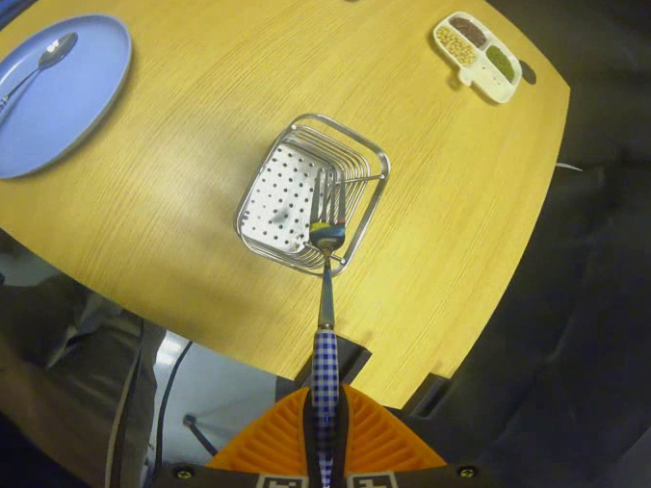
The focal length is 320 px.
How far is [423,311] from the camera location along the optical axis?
1.176 ft

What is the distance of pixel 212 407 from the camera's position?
98.6cm

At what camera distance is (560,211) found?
2.046ft

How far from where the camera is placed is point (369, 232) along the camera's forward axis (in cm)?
32.5

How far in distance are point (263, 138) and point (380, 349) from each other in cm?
29.2

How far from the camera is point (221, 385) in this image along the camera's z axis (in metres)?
1.00

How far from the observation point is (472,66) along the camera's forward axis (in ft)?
1.09

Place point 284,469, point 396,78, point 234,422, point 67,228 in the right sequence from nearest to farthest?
point 284,469
point 67,228
point 396,78
point 234,422

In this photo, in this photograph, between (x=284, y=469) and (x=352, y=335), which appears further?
(x=352, y=335)

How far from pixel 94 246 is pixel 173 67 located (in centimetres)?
21.2

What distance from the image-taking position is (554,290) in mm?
579

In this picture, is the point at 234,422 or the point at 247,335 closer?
the point at 247,335

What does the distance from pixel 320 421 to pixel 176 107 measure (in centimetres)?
30.4

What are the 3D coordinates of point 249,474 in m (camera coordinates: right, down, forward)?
(-0.021, 0.070, 0.061)

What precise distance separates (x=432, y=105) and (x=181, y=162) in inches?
11.56

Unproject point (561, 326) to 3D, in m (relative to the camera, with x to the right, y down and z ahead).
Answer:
(0.523, 0.196, 0.530)

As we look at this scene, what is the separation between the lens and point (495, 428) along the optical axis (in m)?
0.53
